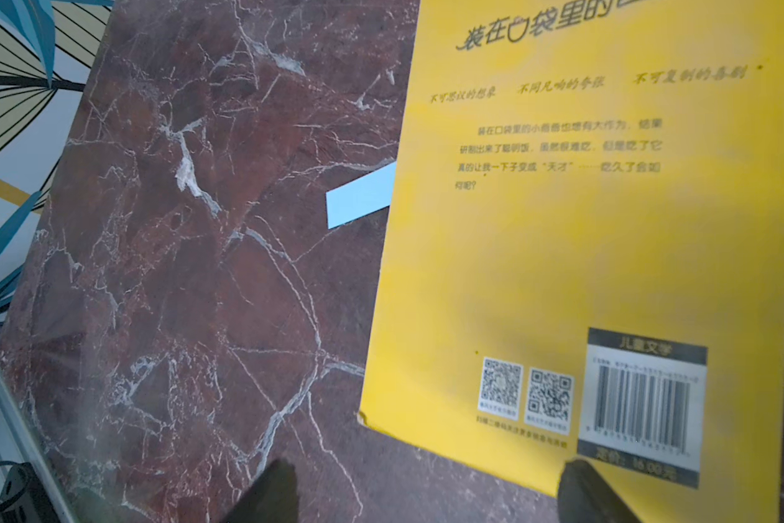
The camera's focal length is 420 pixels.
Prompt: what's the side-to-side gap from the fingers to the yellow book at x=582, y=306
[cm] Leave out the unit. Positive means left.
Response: -5.3

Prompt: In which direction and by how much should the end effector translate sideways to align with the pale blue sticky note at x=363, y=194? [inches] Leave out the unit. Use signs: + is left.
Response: +1.3

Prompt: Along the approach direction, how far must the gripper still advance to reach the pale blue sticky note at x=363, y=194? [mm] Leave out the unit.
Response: 138

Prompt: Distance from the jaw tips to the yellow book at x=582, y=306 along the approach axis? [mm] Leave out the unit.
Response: 58

